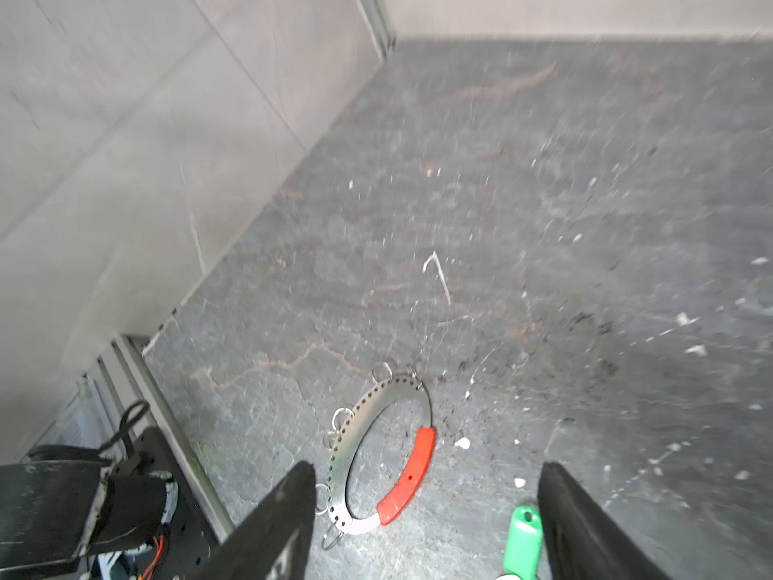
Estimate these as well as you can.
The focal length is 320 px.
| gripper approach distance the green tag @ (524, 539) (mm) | 70 |
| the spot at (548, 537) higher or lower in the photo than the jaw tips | lower |
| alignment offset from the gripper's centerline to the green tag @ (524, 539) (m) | 0.071 right, 0.166 down |
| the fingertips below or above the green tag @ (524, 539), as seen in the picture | above |
